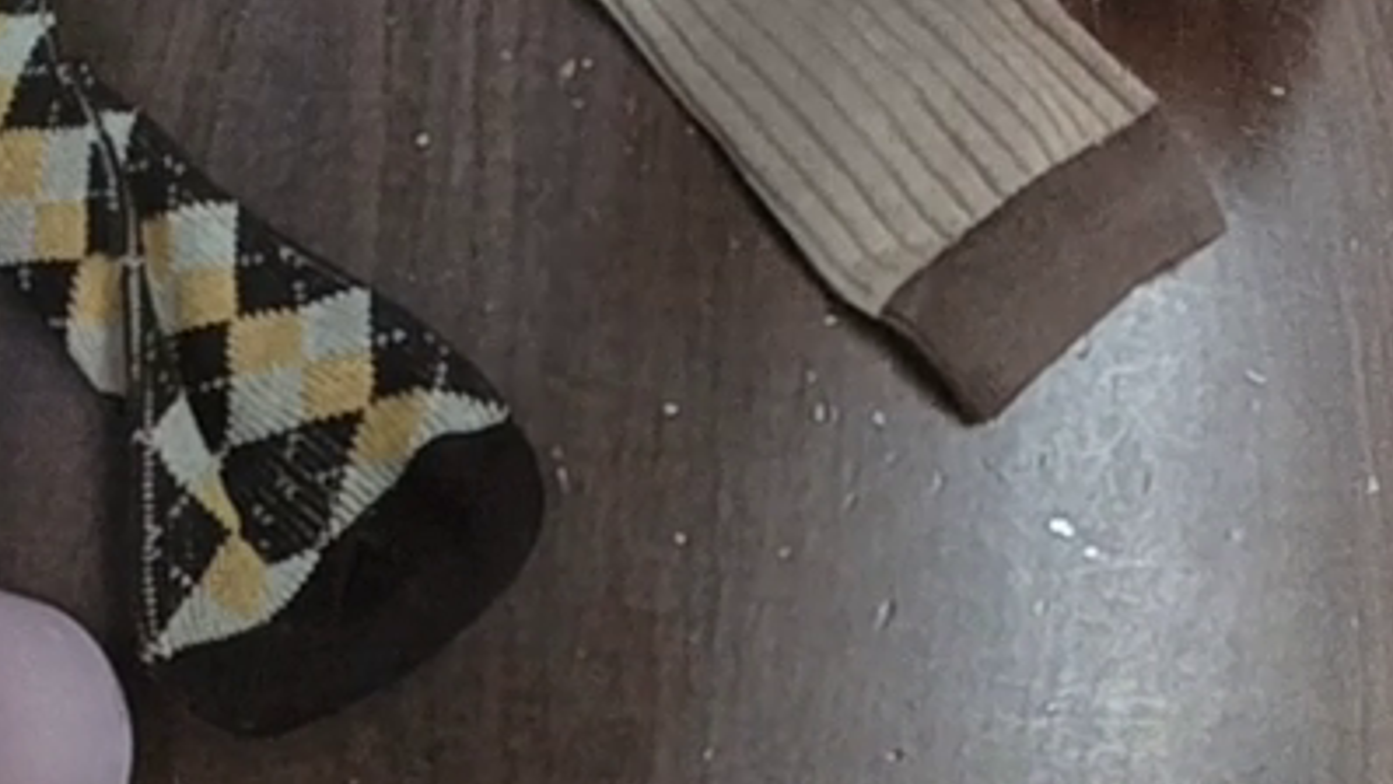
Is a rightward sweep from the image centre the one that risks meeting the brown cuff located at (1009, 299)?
yes
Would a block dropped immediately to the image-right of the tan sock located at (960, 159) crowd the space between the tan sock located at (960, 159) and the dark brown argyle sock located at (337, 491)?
no
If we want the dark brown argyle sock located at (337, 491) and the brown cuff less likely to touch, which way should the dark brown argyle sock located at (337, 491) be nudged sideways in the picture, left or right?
left
